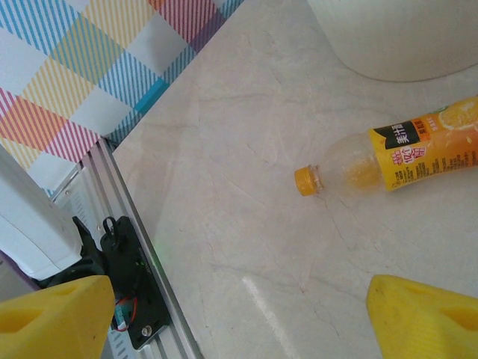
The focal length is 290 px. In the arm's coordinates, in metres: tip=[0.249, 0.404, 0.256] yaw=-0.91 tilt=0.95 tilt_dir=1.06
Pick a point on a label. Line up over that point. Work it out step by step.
Label: pixel (429, 145)
Going straight down, the gripper lands at: (357, 296)
Error right in the picture ≈ 0.083 m
Error up in the picture ≈ 0.117 m
Picture right, in the arm's axes = (cos(yaw), sin(yaw)) = (cos(-0.91), sin(-0.91)) = (0.614, -0.790)
Picture up, in the arm's axes = (-sin(yaw), cos(yaw)) = (0.790, 0.614)
Move = error right × picture right + error up × picture up = 0.083 × (0.614, -0.790) + 0.117 × (0.790, 0.614) = (0.143, 0.006) m
New position = tip + move = (0.249, 0.404) + (0.143, 0.006) = (0.392, 0.410) m
Distance to move = √(0.143² + 0.006²) = 0.143 m
Lined up to begin with (within 0.02 m)? 0.143 ≥ 0.02, so no
